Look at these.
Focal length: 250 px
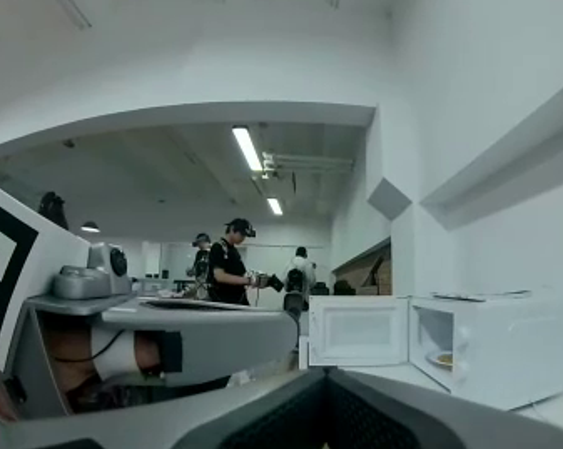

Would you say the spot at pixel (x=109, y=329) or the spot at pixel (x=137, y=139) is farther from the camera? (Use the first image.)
spot at pixel (x=137, y=139)
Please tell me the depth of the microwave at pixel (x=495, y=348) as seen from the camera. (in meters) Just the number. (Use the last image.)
0.36
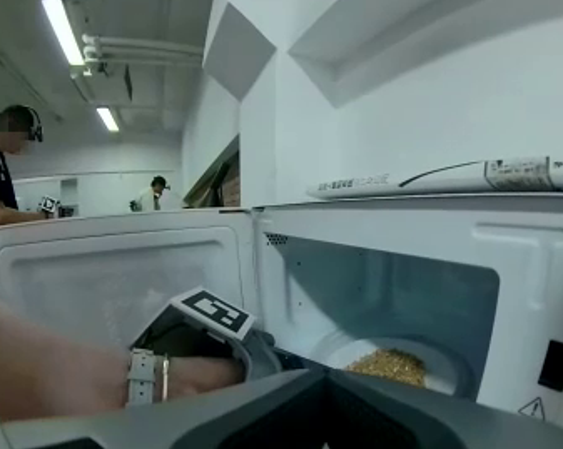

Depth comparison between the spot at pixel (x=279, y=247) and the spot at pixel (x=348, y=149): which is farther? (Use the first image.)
spot at pixel (x=279, y=247)
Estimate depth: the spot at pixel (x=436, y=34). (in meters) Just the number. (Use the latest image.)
0.41
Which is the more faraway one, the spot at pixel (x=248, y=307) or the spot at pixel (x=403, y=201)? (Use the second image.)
spot at pixel (x=248, y=307)
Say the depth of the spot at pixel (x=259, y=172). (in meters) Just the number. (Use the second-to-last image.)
4.20
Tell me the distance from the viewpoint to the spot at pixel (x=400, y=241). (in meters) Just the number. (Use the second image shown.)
0.13
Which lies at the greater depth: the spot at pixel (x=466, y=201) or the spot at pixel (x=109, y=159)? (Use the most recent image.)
spot at pixel (x=109, y=159)
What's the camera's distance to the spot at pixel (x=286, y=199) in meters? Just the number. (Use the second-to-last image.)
5.65
